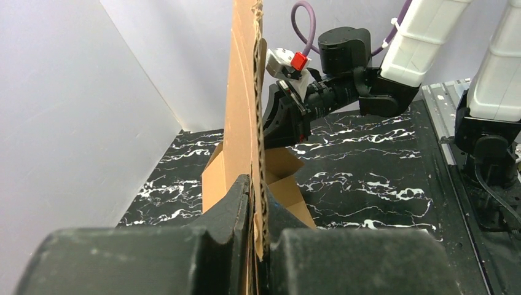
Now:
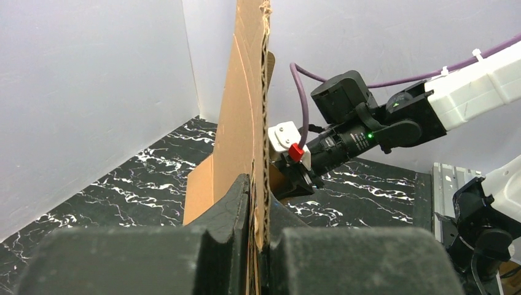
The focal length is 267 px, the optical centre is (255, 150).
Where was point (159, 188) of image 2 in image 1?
[172, 218]
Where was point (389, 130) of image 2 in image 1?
moved
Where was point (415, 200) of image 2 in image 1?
[416, 131]
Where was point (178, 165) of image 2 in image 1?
[181, 187]
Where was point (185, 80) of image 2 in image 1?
[154, 103]
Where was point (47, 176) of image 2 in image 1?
hidden
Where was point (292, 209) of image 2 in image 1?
[303, 188]
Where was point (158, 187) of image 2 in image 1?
[170, 216]
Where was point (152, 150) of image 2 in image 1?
[151, 183]
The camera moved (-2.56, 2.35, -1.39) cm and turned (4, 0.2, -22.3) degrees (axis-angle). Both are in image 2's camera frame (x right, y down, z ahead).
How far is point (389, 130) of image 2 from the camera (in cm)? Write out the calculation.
Match in image 1: it moved, so can't triangulate
Depth ≈ 33.9 cm
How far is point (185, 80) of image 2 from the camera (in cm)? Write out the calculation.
Match in image 1: (154, 103)
Lens distortion: small
With the camera's turn undone = (154, 103) rotated by (-4, -0.2, 22.3) degrees = (176, 87)
Parallax in x = 176 − 185 = -9 px, too small to triangulate
Depth ≈ 86.8 cm
